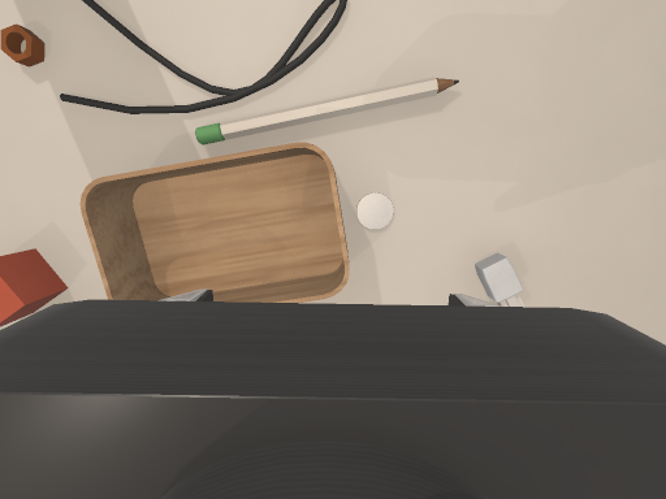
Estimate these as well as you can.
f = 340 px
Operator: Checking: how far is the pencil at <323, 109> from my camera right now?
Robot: 0.18 metres
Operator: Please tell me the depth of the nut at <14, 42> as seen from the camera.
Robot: 0.18 metres
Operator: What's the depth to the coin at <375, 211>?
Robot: 0.20 metres
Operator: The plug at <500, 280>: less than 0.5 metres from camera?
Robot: Yes
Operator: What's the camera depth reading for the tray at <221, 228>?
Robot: 0.20 metres
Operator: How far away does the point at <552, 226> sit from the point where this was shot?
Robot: 0.20 metres
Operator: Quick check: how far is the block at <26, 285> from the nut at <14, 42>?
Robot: 0.13 metres
